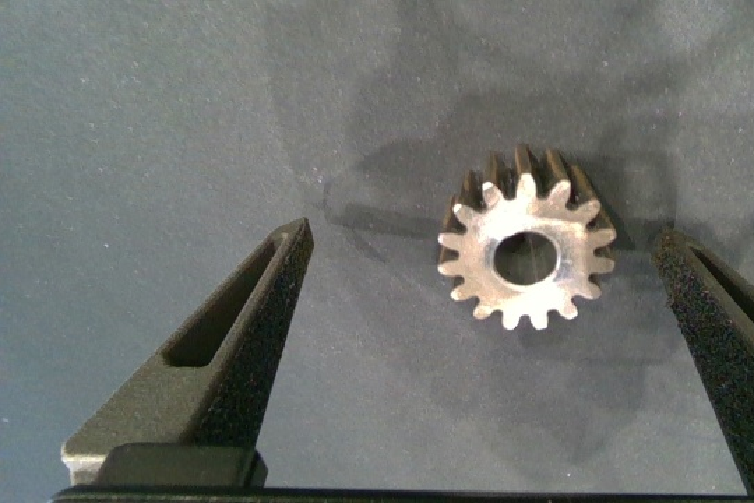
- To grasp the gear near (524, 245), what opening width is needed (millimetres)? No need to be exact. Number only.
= 39
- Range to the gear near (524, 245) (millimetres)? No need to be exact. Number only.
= 120
